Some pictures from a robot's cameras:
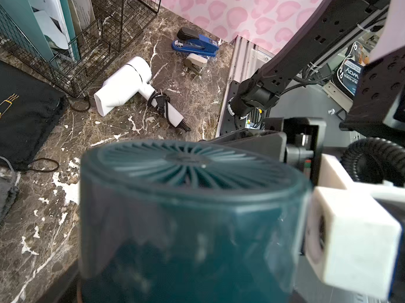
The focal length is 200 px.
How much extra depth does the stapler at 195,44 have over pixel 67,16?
roughly 27.5 centimetres
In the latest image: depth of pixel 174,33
roughly 63.8 centimetres
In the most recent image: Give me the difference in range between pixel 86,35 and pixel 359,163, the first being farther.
roughly 27.3 centimetres
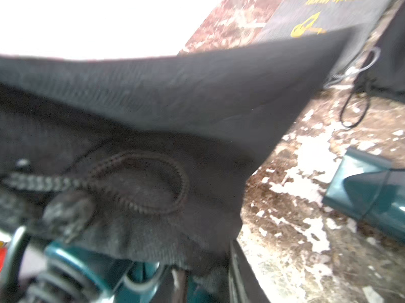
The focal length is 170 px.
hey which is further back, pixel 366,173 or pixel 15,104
pixel 366,173
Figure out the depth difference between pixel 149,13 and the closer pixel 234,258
roughly 45.1 centimetres
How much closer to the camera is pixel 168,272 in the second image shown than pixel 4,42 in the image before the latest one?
32.9 centimetres
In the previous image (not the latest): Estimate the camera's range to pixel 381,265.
roughly 8.2 centimetres
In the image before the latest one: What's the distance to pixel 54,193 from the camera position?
roughly 35.6 centimetres
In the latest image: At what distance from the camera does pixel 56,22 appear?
roughly 41.7 centimetres
